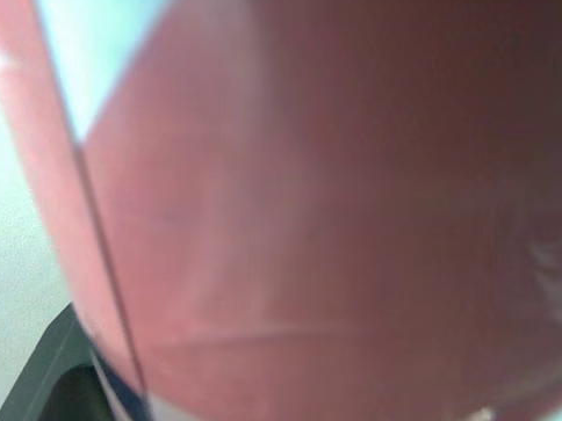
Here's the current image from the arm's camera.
[request] Give me the range from the camera to the spot at pixel (x=441, y=140). Reply in plain English.
[reply] That's 3.3 inches.
[request] distance the spot at pixel (x=388, y=355) and the spot at pixel (x=539, y=379)
Reply in plain English.
[reply] About 1.2 inches.
[request] Tell me how far into the scene the spot at pixel (x=58, y=173) sits, measured from the camera. Reply in plain English.
[reply] Depth: 3.6 inches.
[request] Give me the direct distance from the spot at pixel (x=441, y=140) to the spot at pixel (x=166, y=133). Reply in plain English.
[reply] About 2.0 inches apart.
[request] Estimate how far the spot at pixel (x=58, y=173) lies from the spot at pixel (x=150, y=77) in the physical scene. Reply in plain English.
[reply] It's about 1.1 inches.
